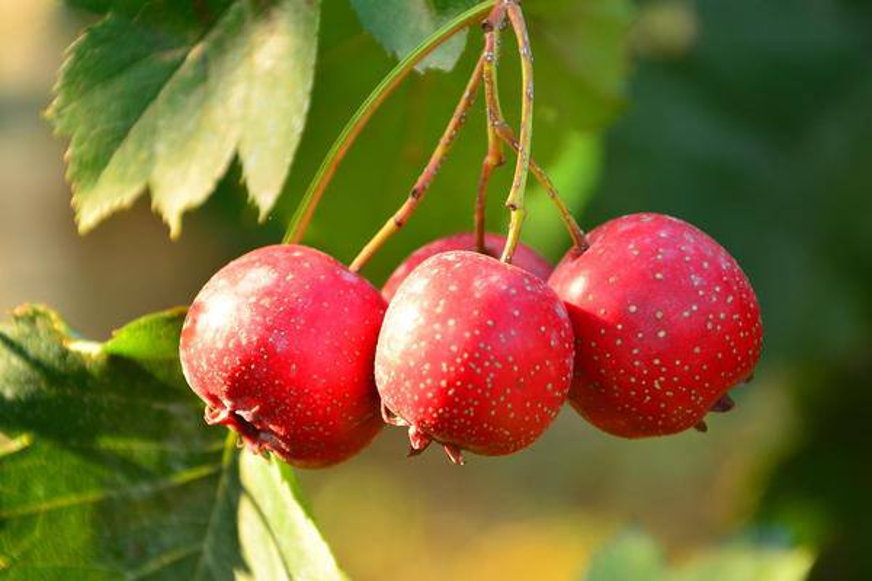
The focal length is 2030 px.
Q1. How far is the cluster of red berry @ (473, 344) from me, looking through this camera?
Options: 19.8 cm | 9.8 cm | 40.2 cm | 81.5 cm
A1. 19.8 cm

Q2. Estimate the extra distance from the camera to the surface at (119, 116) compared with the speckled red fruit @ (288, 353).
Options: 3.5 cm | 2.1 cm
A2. 3.5 cm

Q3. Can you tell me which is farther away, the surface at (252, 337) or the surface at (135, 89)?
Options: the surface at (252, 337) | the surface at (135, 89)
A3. the surface at (135, 89)

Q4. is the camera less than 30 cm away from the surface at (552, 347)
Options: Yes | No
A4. Yes

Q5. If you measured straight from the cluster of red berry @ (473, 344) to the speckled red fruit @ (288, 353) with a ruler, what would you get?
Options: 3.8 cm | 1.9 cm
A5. 1.9 cm

